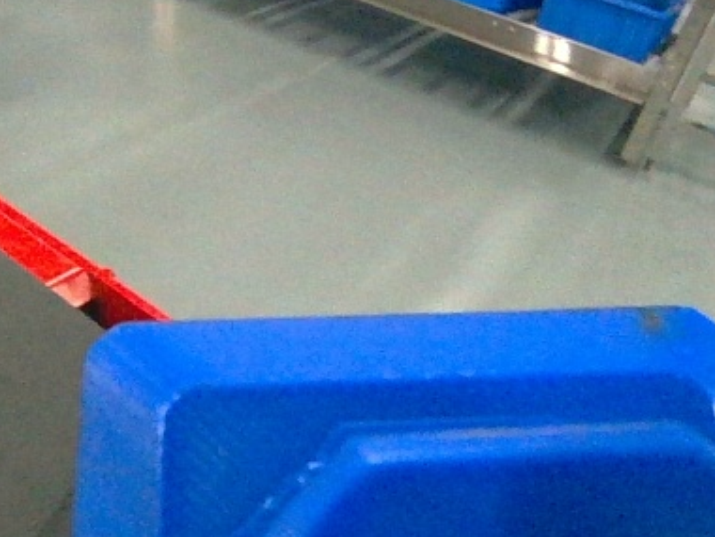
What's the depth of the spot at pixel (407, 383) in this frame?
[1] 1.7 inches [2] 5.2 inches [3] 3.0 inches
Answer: [3]
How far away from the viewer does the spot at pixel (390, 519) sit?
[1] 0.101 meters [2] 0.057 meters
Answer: [2]
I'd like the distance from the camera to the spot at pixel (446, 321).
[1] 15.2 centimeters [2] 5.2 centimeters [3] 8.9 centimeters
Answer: [3]
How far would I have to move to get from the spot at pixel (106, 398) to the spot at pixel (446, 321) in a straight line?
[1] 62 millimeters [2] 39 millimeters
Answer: [2]
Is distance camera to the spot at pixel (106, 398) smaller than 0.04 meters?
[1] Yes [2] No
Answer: [2]
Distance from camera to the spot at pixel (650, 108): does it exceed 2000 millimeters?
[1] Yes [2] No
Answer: [1]
